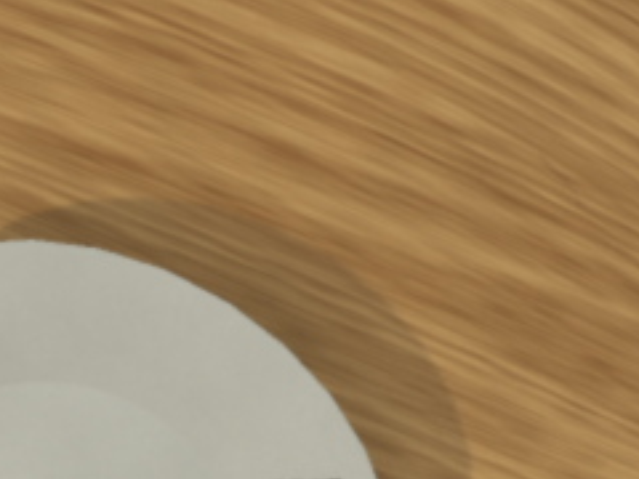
[request] How far is it from point column 358, row 81 over to the plate located at column 49, row 427?
[reply] 132 mm.
[request] what depth is point column 358, row 81 at
[reply] 191 mm.
[request] Depth of the plate located at column 49, row 427 from the viewer?
[reply] 195 mm.
[request] Estimate the distance between the camera and point column 555, row 62.
[reply] 192 mm.
[request] For this image, is point column 286, row 179 less than 90 mm away from the camera? True or false?
[reply] False.
[request] From the camera, how far is point column 19, row 435?
[reply] 195 mm.
[request] In this photo, does point column 272, row 299 lie less than 91 mm from the point the shot was taken from? True or false?
[reply] False.
